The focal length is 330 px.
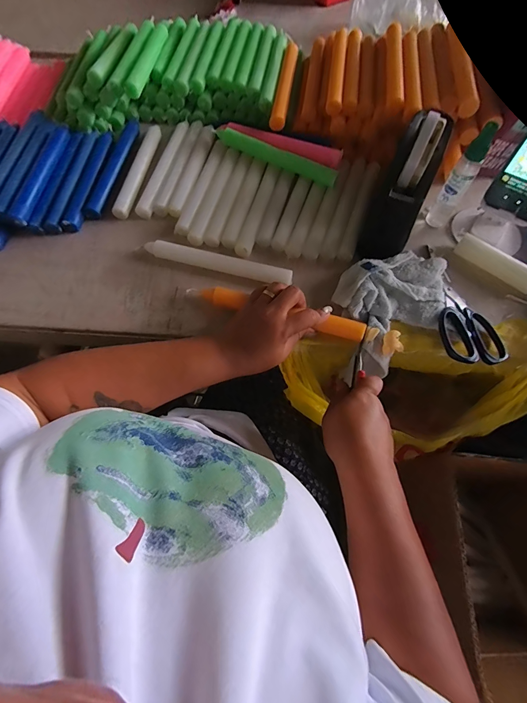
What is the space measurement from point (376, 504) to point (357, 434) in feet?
0.207

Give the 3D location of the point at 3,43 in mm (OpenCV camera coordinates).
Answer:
(-458, -542, 580)

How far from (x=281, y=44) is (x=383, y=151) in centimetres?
27.5

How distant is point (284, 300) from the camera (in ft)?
1.184

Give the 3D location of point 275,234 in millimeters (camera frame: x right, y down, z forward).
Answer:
(17, -161, 451)

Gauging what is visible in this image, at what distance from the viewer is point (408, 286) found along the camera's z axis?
406mm

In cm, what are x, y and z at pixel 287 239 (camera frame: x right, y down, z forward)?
(3.2, -15.3, 44.9)

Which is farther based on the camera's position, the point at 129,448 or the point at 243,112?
the point at 243,112

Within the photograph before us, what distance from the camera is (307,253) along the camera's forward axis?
0.449 meters

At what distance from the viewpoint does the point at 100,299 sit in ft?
1.415

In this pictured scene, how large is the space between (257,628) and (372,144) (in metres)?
0.607

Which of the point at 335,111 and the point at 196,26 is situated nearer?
the point at 335,111

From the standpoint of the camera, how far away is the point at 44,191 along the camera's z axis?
46.8cm

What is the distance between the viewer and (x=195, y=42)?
579mm

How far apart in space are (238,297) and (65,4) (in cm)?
92.9

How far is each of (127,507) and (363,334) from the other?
299 mm

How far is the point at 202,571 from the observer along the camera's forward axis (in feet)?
0.582

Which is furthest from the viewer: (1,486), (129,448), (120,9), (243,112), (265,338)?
(120,9)

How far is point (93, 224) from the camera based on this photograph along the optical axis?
1.565ft

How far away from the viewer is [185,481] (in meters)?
0.229

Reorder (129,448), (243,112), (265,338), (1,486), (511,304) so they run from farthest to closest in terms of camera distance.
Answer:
(243,112) > (511,304) > (265,338) > (129,448) > (1,486)

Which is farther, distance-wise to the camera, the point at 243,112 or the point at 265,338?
the point at 243,112

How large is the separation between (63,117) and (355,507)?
2.416 ft
